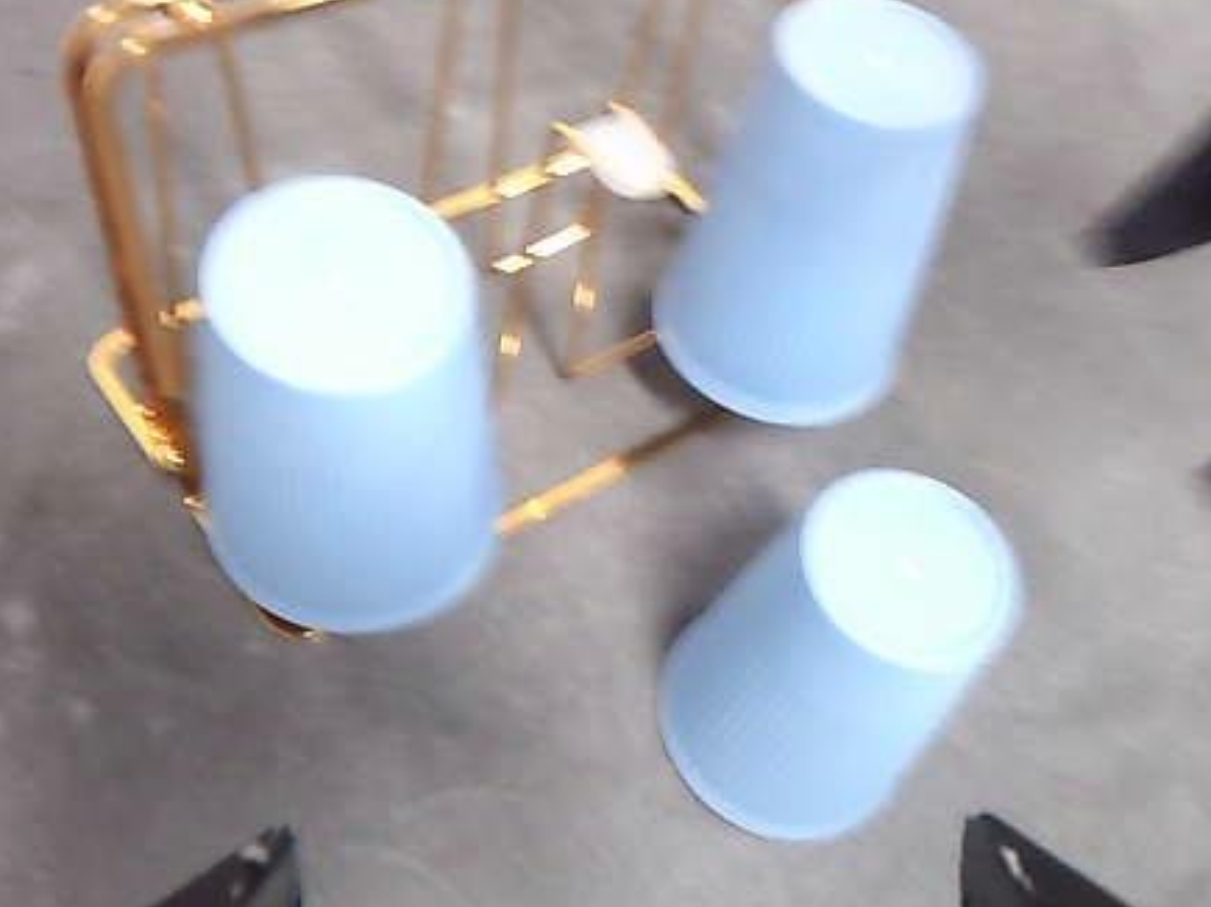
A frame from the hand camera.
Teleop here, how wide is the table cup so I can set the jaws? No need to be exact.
7 centimetres
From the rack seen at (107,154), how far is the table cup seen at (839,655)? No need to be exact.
20 centimetres
